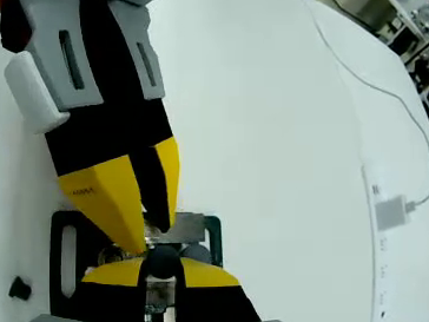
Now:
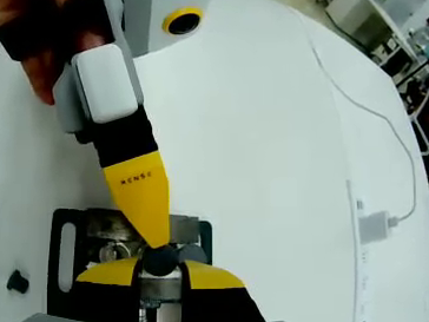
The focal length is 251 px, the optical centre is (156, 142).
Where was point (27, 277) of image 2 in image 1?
[29, 283]
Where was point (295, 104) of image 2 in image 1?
[303, 87]
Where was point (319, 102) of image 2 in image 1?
[328, 83]
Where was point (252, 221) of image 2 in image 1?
[264, 213]
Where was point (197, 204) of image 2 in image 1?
[205, 200]
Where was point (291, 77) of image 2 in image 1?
[297, 59]
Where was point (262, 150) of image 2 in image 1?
[271, 137]
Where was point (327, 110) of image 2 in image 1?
[336, 91]
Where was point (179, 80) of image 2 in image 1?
[179, 68]
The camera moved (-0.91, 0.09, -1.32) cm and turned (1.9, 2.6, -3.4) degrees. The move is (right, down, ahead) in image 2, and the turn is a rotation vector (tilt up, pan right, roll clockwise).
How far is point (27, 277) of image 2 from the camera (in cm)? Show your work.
Same point in image 1: (29, 283)
Lens distortion: too large to triangulate
Estimated depth ≈ 15.9 cm
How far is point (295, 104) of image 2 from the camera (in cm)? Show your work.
Same point in image 1: (303, 87)
Lens distortion: too large to triangulate
Estimated depth ≈ 32.8 cm
